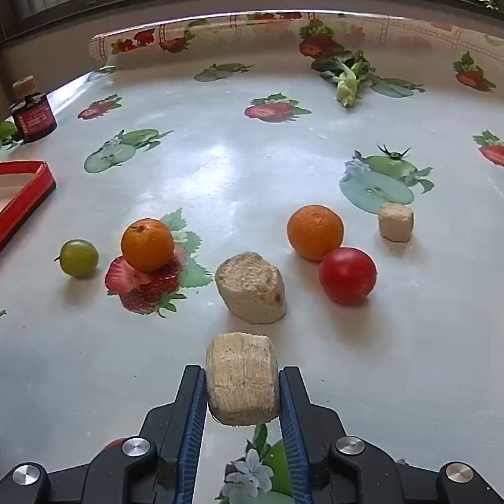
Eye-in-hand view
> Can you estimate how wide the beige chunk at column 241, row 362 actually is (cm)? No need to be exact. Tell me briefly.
Maybe 2 centimeters.
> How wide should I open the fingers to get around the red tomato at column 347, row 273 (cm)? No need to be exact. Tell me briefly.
Approximately 3 centimeters.
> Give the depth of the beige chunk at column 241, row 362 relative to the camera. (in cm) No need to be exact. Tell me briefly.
Roughly 12 centimeters from the viewpoint.
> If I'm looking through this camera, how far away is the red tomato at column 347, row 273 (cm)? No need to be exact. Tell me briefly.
Its depth is about 19 centimeters.
